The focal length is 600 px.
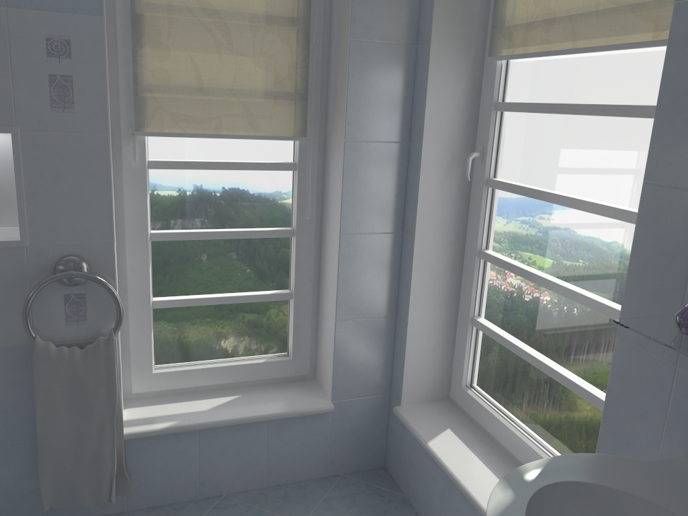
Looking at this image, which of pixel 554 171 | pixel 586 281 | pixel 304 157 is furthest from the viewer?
pixel 304 157

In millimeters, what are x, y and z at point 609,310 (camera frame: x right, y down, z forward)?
(694, 138, 1561)

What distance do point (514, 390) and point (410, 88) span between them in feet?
3.60

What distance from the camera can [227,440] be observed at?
2207mm

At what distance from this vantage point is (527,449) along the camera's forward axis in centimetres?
189

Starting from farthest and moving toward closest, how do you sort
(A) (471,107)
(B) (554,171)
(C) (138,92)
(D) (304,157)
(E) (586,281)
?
(D) (304,157) → (A) (471,107) → (C) (138,92) → (B) (554,171) → (E) (586,281)

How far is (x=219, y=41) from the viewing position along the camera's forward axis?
2.01 meters

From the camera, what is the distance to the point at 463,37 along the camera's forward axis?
202 cm

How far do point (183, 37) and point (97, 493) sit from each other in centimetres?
155

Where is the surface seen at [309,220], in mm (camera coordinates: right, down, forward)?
(-133, -146, 2298)

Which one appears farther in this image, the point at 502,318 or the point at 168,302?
the point at 168,302

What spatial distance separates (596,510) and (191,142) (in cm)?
167

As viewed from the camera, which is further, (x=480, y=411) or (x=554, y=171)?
(x=480, y=411)

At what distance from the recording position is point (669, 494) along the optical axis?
3.31 ft

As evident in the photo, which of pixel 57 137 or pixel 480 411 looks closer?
pixel 57 137

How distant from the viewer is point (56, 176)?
1789mm

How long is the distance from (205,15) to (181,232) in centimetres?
75

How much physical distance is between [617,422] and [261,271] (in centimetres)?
140

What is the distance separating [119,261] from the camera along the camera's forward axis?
212cm

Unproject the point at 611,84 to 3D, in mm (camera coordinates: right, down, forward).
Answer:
(687, -447, 1532)

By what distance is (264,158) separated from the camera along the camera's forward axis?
2.20 m

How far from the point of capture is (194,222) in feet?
7.11

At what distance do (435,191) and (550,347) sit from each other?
0.68 meters
